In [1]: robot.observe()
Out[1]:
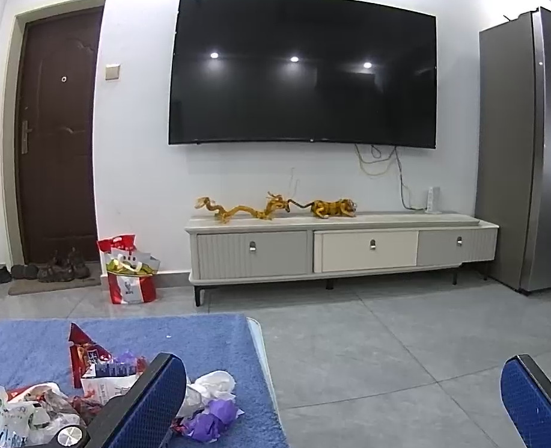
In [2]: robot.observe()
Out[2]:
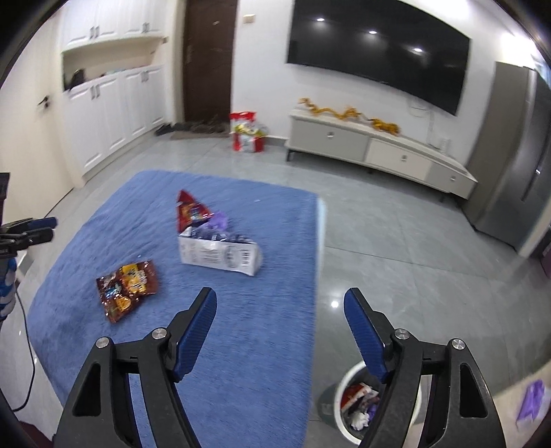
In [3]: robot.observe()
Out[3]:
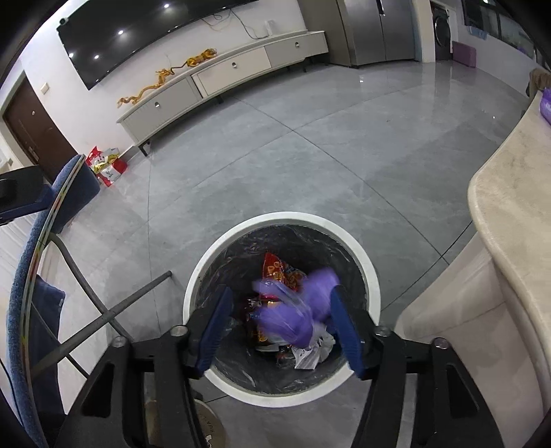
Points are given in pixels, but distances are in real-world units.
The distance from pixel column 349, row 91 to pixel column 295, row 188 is 0.9 meters.
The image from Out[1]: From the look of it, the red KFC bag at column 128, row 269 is 1.9 meters from the camera.
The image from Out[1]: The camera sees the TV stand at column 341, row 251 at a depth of 1.9 meters.
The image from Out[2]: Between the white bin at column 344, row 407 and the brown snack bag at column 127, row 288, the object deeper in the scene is the white bin.
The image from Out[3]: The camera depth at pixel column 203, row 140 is 1.1 meters.
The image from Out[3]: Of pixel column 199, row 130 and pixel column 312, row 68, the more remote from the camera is pixel column 312, row 68.
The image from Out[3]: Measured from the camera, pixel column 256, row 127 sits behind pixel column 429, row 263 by 0.6 meters.
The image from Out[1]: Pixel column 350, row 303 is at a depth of 1.9 meters.
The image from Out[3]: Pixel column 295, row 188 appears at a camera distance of 0.7 meters.
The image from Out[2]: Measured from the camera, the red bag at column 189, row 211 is 0.4 meters away.
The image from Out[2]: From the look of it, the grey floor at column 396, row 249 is 1.1 meters from the camera.
